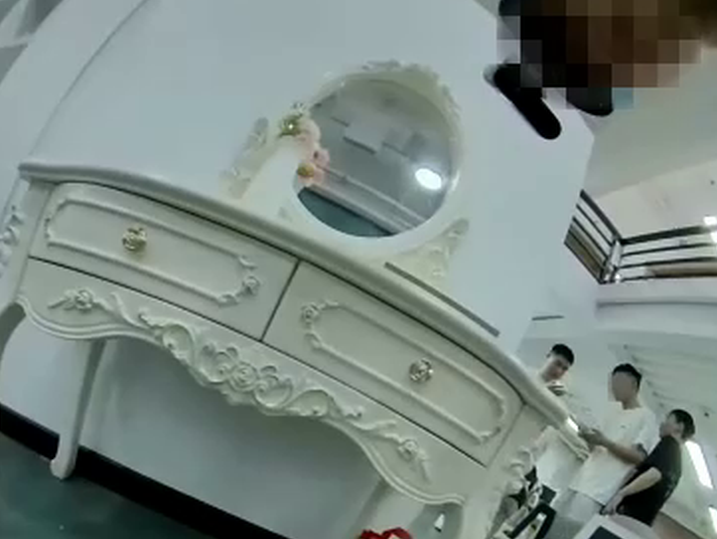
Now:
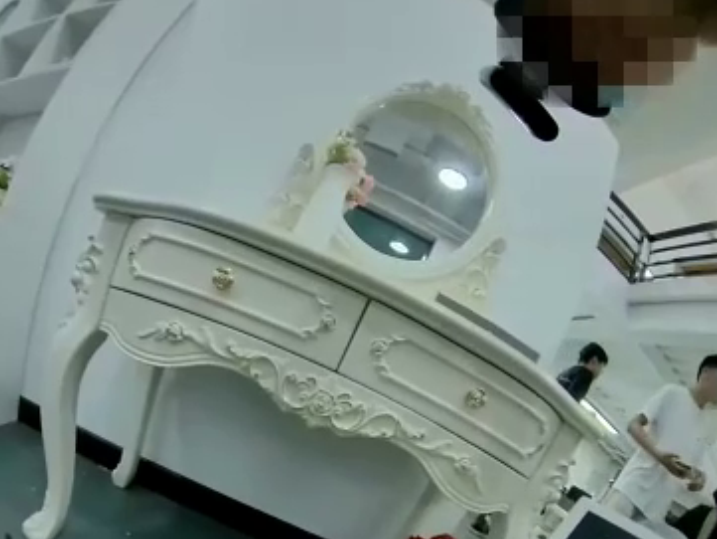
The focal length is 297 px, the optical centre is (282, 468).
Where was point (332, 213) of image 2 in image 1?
[282, 187]
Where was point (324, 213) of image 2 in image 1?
[273, 186]
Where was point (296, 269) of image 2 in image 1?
[217, 228]
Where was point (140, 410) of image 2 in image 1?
[76, 395]
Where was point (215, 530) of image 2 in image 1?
[159, 523]
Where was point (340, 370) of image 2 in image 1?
[265, 340]
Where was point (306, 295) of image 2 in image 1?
[228, 256]
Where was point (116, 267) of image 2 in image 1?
[34, 236]
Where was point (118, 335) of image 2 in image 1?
[30, 306]
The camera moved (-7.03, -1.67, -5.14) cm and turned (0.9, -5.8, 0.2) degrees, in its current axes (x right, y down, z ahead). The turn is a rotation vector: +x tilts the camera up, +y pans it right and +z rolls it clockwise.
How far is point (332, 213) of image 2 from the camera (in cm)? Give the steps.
Same point in image 1: (282, 187)
Lens distortion: too large to triangulate
Depth ≈ 58.5 cm
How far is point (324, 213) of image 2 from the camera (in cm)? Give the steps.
Same point in image 1: (273, 186)
Lens distortion: too large to triangulate
Depth ≈ 58.3 cm
